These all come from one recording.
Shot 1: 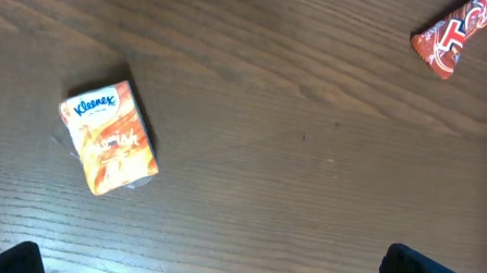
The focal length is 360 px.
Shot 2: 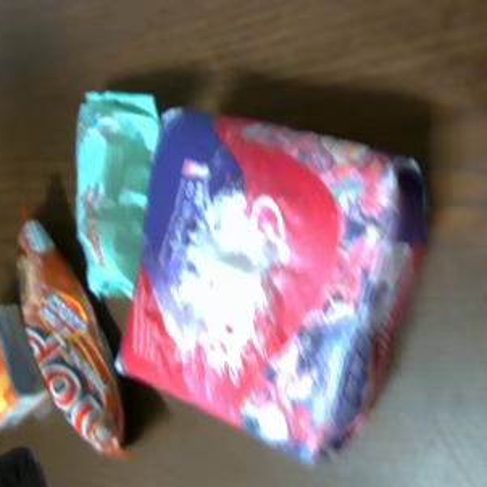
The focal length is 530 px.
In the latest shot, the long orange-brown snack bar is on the left.
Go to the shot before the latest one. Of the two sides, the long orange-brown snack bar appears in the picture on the right.
